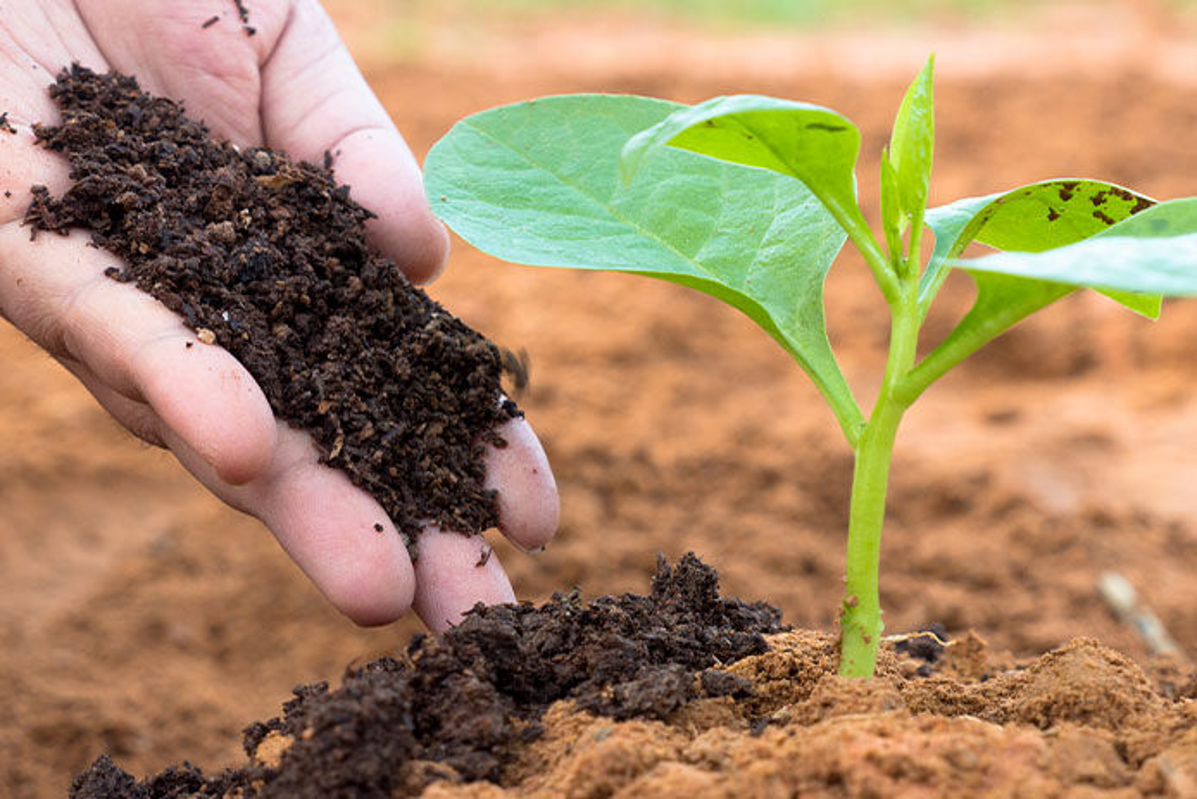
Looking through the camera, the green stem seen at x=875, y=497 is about 29.3 cm away.
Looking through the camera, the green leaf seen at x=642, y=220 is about 32.2 cm away.
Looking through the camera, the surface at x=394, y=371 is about 34.0 cm away.
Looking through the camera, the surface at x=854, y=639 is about 29.5 cm away.
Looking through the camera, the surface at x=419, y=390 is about 34.0 cm away.
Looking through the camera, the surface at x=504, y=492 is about 34.7 cm away.
